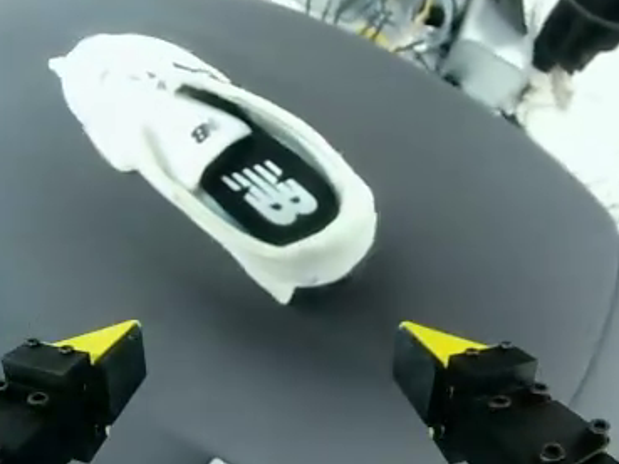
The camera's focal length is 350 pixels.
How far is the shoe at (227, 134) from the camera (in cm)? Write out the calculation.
Physical span ≈ 7.6 cm
Endpoints: (173, 203), (258, 97)
Span in pixels = sqrt((258 - 173)^2 + (203 - 97)^2) = 136 px
Distance from the camera = focal length * physical span / span in pixels = 350 * 7.6 / 136 = 19.6 cm
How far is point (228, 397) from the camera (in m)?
0.229
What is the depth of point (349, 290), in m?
0.243
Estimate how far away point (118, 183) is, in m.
0.278
